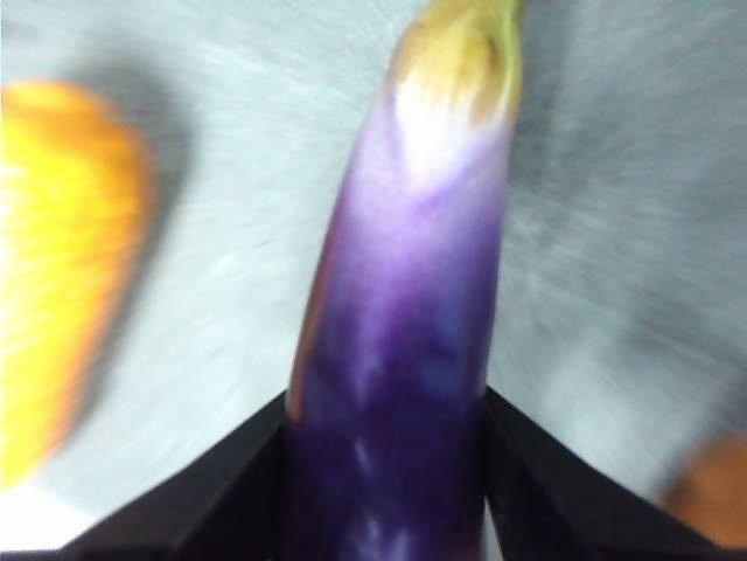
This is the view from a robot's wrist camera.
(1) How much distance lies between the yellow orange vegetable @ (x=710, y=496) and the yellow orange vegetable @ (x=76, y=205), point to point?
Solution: 171 mm
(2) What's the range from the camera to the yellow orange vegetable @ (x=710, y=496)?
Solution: 136 mm
